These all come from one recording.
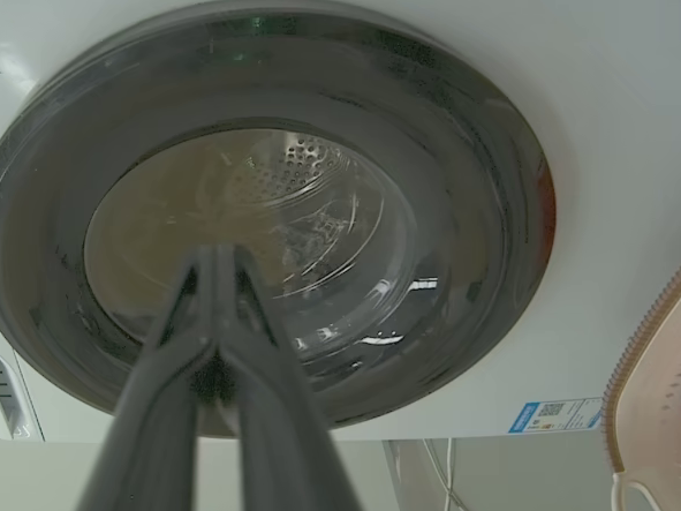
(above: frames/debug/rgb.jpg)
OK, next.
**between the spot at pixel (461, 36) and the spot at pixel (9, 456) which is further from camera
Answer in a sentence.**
The farther one is the spot at pixel (9, 456).

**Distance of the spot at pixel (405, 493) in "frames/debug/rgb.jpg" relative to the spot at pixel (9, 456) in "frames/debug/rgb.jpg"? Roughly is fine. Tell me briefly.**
Around 973 mm, point to point.

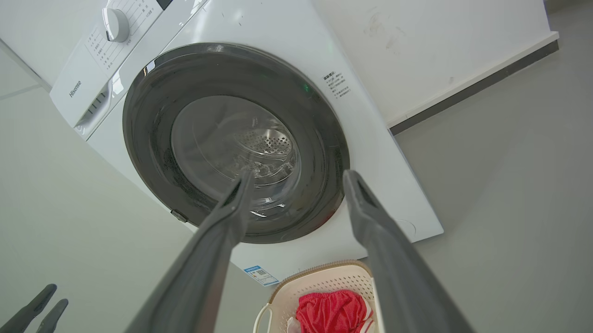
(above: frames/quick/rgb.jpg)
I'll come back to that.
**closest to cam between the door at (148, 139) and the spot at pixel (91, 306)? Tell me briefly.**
the door at (148, 139)

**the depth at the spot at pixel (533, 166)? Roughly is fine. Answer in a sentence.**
Its depth is about 578 mm.

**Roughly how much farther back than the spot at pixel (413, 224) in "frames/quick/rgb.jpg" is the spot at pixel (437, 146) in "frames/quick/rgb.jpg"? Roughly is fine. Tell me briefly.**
Something like 285 mm.

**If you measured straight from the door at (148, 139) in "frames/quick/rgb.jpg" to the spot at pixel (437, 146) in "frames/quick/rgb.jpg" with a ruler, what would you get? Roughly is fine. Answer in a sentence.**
The distance is about 929 mm.

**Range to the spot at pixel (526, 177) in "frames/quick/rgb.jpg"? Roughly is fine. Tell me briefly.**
Around 571 mm.

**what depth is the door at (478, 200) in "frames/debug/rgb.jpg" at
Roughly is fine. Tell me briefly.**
Maybe 480 mm.

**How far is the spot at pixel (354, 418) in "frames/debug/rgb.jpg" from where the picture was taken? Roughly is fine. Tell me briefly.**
About 676 mm.

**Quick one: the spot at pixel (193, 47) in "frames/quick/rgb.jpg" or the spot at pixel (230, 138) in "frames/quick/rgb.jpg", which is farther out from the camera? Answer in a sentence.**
The spot at pixel (230, 138) in "frames/quick/rgb.jpg" is the farther one.

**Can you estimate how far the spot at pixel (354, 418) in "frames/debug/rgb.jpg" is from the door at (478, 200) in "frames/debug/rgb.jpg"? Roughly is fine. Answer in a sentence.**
They're about 314 mm apart.

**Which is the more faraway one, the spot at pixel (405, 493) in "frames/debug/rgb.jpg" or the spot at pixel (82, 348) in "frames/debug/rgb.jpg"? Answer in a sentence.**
The spot at pixel (405, 493) in "frames/debug/rgb.jpg" is more distant.

